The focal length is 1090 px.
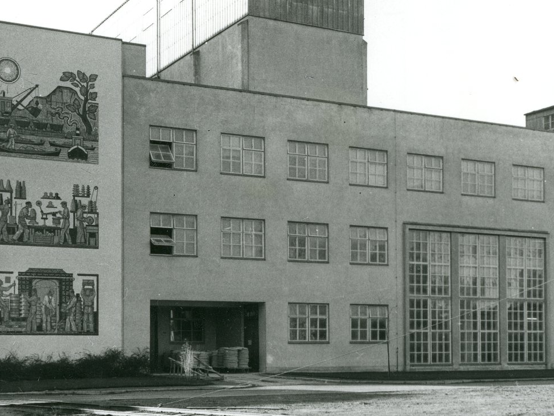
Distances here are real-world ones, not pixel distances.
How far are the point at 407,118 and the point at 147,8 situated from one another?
15.8 m

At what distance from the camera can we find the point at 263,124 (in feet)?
138

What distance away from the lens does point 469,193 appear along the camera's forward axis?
154 ft

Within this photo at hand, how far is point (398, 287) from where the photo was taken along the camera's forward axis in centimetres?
4507

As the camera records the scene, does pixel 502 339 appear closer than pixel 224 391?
No

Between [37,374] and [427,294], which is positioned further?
[427,294]

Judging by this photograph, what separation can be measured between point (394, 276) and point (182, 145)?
34.9 ft

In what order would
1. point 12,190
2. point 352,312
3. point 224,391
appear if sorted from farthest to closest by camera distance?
point 352,312, point 12,190, point 224,391

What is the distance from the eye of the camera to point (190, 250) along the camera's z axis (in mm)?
40369

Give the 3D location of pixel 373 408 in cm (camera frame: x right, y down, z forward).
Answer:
(193, 396, 2199)

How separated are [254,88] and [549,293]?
16.4m

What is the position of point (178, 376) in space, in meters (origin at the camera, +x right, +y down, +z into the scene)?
(-3.29, 5.61, 37.13)

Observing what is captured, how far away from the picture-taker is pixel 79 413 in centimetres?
2103

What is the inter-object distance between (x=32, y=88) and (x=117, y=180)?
433cm

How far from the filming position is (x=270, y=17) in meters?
44.4

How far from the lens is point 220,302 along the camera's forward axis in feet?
135

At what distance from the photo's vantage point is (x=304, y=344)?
139 feet

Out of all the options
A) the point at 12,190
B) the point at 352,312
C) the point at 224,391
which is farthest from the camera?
the point at 352,312

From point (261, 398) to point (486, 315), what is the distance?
2331 centimetres

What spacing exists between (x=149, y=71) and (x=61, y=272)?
17768 millimetres

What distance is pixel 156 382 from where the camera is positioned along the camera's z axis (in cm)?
3382

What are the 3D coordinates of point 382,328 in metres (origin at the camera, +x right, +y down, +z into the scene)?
(4.26, 4.86, 44.53)

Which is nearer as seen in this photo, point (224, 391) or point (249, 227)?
point (224, 391)
